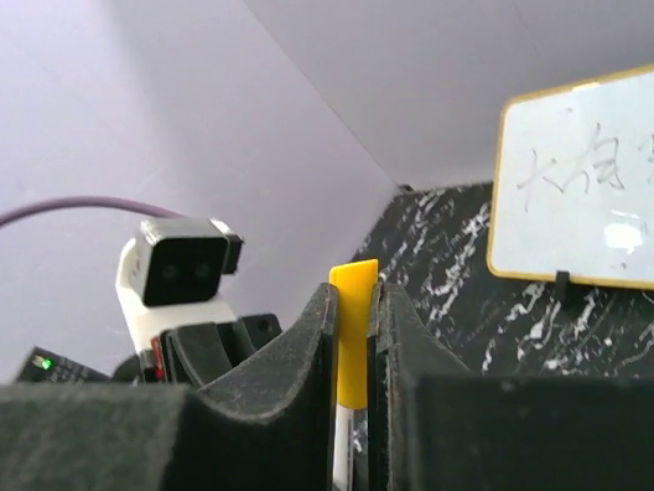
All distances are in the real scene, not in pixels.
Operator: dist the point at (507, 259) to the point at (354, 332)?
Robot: 48.6 cm.
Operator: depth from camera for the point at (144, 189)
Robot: 78.3 cm.
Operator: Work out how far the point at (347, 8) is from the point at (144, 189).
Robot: 38.2 cm.
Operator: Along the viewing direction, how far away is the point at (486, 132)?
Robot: 76.6 cm.
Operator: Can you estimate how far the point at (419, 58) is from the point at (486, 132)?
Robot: 14.4 cm.
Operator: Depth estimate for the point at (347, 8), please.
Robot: 74.8 cm.
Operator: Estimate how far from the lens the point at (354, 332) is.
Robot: 14.0 cm.
